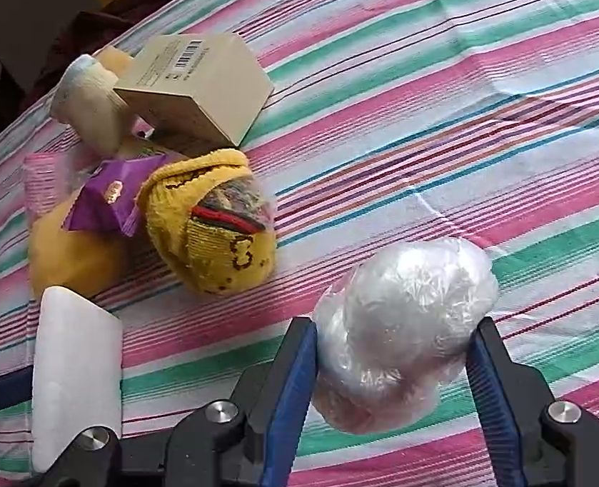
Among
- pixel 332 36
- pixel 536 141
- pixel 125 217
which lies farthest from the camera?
pixel 332 36

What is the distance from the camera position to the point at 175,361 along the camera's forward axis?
22.5 cm

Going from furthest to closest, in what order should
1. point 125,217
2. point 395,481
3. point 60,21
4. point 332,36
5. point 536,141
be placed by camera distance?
point 60,21, point 332,36, point 125,217, point 536,141, point 395,481

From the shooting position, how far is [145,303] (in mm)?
251

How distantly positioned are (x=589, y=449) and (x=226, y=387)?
17.2 cm

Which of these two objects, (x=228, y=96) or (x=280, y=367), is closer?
(x=280, y=367)

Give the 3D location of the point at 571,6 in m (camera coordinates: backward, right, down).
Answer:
(-0.197, 0.157, -0.143)

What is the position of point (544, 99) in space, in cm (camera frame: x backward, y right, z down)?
(-18.4, 11.9, -7.1)

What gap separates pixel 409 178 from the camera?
0.205m

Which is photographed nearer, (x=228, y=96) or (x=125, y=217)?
(x=125, y=217)

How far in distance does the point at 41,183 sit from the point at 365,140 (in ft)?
0.734

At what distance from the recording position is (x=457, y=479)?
5.62 inches

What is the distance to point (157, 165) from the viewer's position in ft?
0.784

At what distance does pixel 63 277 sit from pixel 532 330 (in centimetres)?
25.1

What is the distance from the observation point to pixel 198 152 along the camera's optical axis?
28.1 centimetres

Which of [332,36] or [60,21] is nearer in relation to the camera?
[332,36]

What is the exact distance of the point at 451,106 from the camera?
20.9cm

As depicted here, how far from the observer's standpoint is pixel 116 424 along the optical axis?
0.222 meters

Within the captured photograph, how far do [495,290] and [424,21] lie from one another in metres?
0.199

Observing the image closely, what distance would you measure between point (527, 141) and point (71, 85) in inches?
12.05

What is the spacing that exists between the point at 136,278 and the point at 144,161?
2.85 inches

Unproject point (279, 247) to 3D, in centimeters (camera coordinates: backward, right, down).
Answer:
(-22.3, -1.0, 0.2)

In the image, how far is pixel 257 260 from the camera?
0.186 meters
